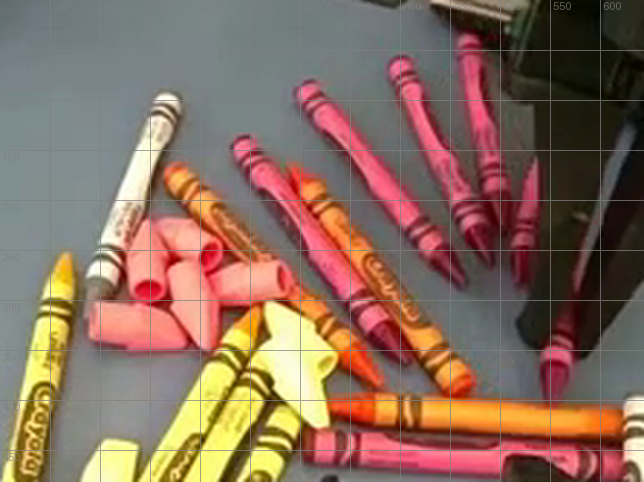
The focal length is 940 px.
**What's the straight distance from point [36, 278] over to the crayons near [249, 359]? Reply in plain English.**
My estimate is 6.5 centimetres.

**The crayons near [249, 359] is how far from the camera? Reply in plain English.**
Maybe 23.8 centimetres.

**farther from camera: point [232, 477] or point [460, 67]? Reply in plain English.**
Point [460, 67], I'd say.

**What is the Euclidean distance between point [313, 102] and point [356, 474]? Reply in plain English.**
Around 13.1 centimetres.

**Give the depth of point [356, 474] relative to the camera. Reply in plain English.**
Point [356, 474] sits about 22.5 centimetres away.

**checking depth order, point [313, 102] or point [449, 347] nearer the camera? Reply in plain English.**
Point [449, 347] is the nearer one.

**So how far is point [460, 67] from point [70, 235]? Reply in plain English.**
That's roughly 14.9 centimetres.

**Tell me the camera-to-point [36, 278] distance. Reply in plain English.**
Around 25.4 centimetres.

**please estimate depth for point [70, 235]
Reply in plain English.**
It's about 26.6 centimetres away.

